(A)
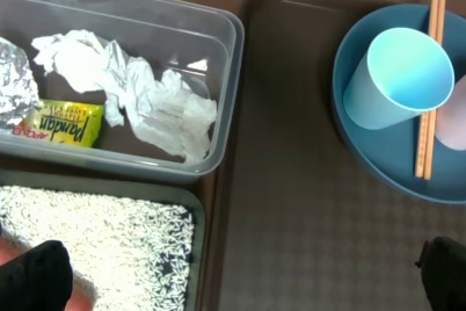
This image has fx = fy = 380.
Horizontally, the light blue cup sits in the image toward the right.
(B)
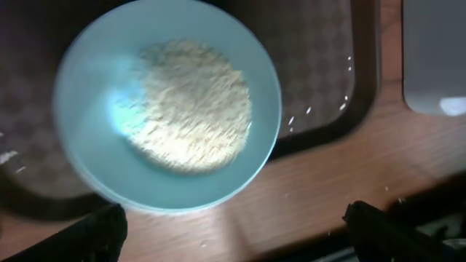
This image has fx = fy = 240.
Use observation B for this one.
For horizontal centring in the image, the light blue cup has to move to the right.
